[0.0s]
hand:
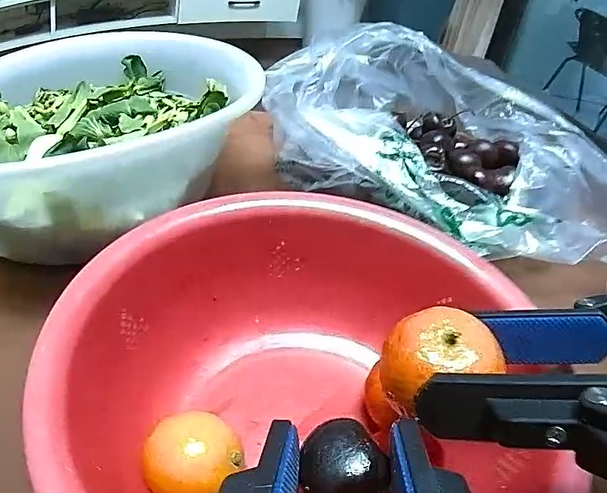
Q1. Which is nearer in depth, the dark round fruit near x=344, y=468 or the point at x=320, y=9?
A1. dark round fruit near x=344, y=468

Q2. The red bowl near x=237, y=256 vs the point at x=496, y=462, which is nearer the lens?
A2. point at x=496, y=462

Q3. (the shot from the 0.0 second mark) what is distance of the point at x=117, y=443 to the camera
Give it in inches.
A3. 5.4

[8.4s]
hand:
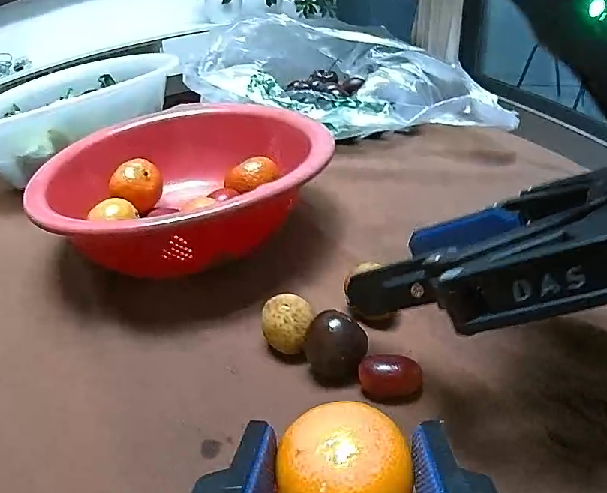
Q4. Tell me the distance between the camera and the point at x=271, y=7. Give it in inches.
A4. 88.2

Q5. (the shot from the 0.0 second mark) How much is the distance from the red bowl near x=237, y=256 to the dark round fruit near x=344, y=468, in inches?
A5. 4.4

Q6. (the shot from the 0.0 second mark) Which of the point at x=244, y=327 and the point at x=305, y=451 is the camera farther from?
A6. point at x=244, y=327

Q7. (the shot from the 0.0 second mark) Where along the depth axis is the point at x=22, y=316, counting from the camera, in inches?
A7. 8.1

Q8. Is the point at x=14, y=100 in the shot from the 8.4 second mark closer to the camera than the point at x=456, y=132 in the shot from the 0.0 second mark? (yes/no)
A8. No

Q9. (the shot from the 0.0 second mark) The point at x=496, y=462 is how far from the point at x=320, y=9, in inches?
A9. 94.1

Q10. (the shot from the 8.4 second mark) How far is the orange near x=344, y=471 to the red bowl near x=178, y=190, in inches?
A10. 11.0

